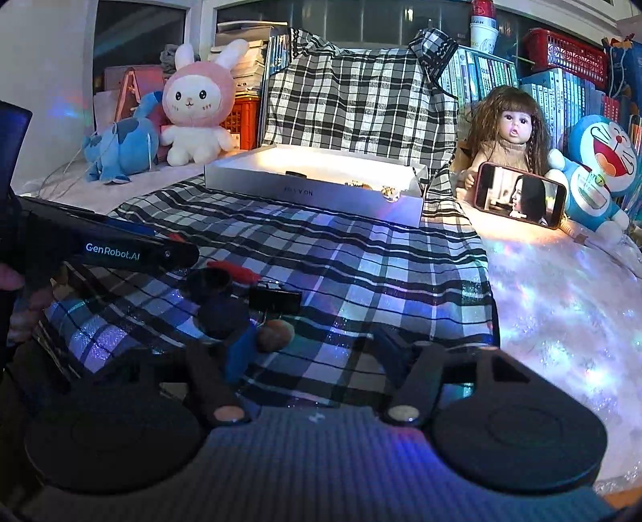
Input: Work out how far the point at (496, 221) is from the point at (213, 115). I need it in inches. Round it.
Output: 22 inches
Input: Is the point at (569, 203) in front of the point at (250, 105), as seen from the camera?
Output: Yes
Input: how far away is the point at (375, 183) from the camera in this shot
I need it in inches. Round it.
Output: 18 inches
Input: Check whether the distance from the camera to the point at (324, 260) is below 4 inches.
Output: No
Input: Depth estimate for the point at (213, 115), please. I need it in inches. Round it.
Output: 22 inches
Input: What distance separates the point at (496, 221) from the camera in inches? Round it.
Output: 15 inches
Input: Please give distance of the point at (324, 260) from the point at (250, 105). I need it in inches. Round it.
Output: 21 inches
